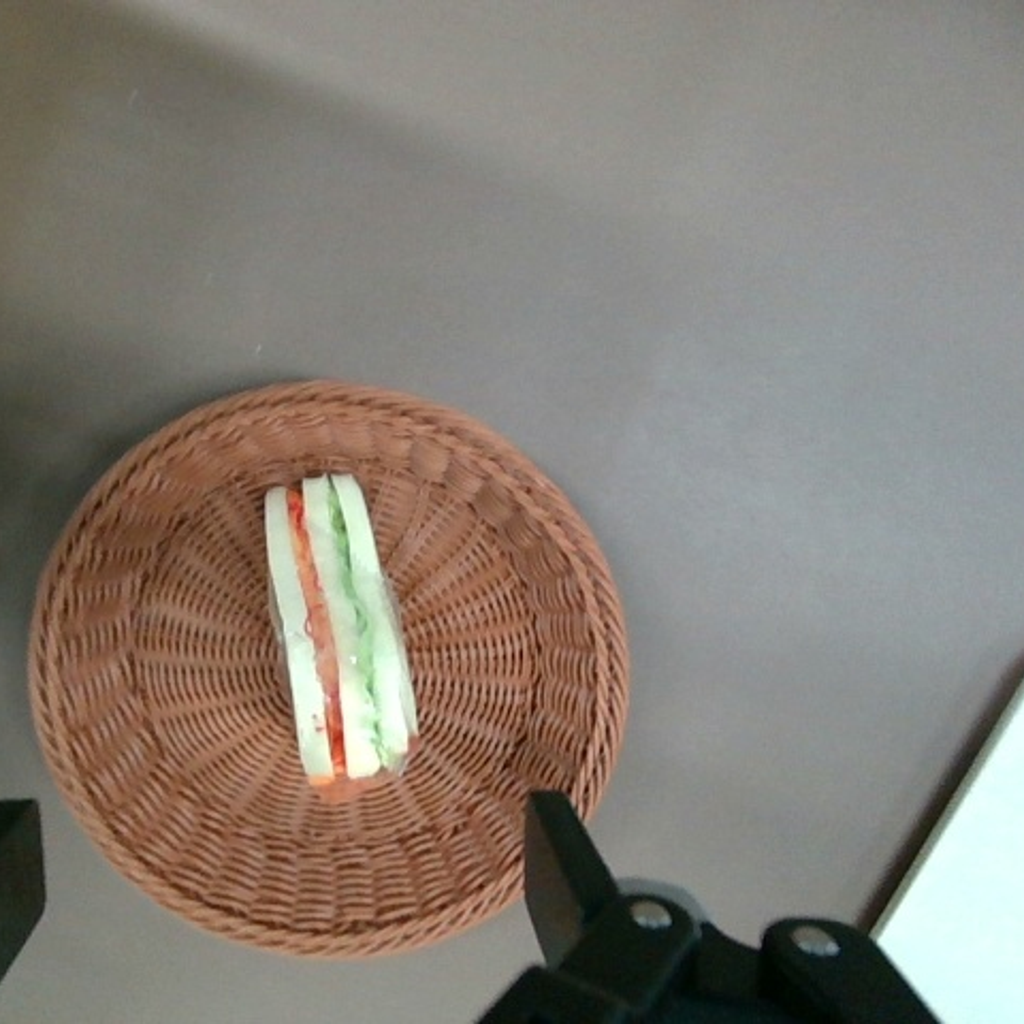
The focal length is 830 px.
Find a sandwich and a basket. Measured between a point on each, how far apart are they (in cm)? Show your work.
Sandwich: pixel (333, 632), depth ≈ 35.5 cm
Basket: pixel (141, 705), depth ≈ 44.7 cm
Gap in the image plane ≈ 12.3 cm
Depth gap = 44.7 - 35.5 = 9.2 cm
Distance = sqrt(gap in the image plane^2 + depth gap^2) = sqrt(12.3^2 + 9.2^2) = 15.4 cm
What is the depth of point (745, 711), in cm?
45.9
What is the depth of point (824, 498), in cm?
44.0
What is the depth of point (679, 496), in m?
0.440
